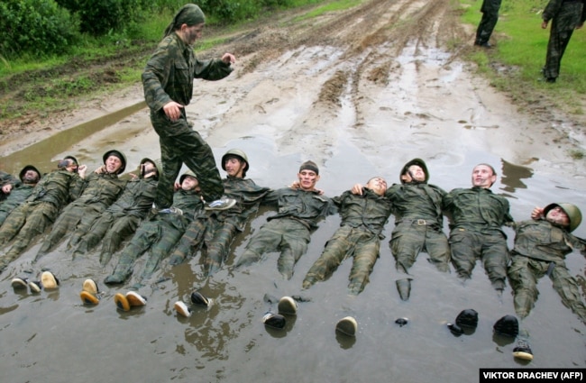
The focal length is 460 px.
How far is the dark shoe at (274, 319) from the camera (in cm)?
453.5
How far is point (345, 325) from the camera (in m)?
4.44
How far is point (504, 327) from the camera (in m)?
4.43
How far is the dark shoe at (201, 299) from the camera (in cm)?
484.8
